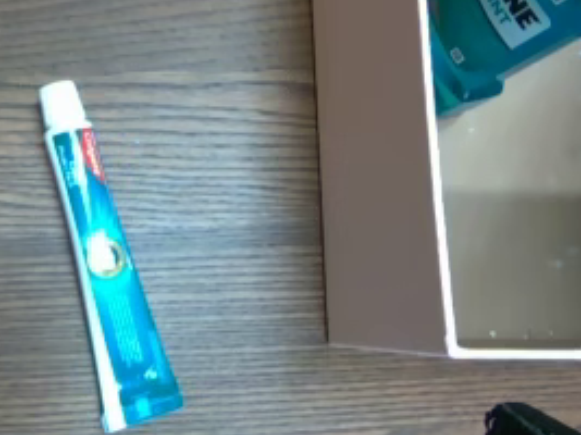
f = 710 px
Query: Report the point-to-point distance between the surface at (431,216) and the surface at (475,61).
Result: Roughly 9.7 centimeters
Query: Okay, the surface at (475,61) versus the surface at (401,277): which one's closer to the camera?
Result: The surface at (401,277)
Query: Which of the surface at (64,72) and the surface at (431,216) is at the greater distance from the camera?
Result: The surface at (64,72)
